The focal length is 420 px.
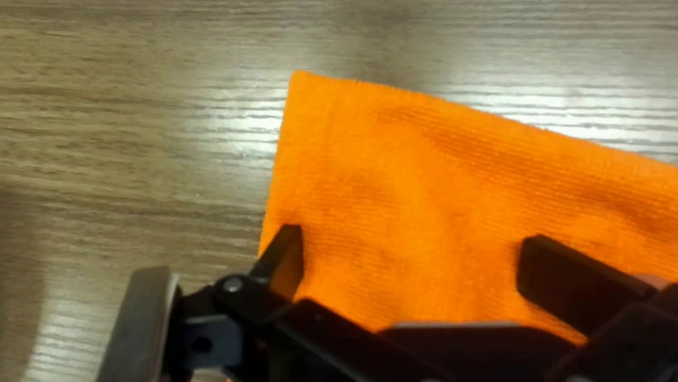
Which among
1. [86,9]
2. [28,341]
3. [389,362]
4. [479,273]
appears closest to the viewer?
[389,362]

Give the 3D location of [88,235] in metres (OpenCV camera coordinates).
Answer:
(-0.109, 0.019, 0.182)

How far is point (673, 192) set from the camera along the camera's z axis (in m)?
0.14

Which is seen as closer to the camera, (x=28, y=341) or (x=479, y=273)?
(x=479, y=273)

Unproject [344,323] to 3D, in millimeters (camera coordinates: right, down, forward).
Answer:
(1, 28, 89)

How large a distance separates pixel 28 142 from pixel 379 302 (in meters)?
0.17

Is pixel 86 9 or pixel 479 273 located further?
pixel 86 9

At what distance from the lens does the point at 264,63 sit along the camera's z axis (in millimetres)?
184

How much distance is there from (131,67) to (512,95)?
6.65 inches

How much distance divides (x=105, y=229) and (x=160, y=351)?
0.377 ft

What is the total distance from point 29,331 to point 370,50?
0.19 metres

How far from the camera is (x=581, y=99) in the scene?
0.17 metres

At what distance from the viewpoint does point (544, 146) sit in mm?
147

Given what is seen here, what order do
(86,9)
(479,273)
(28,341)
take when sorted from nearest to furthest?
(479,273) < (28,341) < (86,9)

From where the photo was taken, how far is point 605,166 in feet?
0.47

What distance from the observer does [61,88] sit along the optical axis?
0.19 m

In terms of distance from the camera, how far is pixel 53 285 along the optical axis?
0.589 feet

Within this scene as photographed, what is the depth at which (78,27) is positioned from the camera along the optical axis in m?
0.20

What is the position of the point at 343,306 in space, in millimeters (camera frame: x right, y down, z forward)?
(1, 26, 94)

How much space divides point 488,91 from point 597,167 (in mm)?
52

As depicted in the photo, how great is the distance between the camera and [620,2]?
172mm

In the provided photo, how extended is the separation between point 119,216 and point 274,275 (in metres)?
0.10

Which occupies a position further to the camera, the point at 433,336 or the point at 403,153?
the point at 403,153
